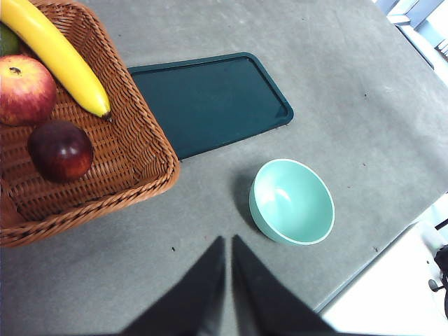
how much left or right till im lined up with the wicker basket at pixel (143, 172)
10.6cm left
Distance-wise, which is closer to the fingertips: the apple at pixel (25, 90) or the bowl at pixel (291, 202)?
the apple
Work out how far the wicker basket at pixel (143, 172) is from the camera's viewpoint.
around 38.8cm
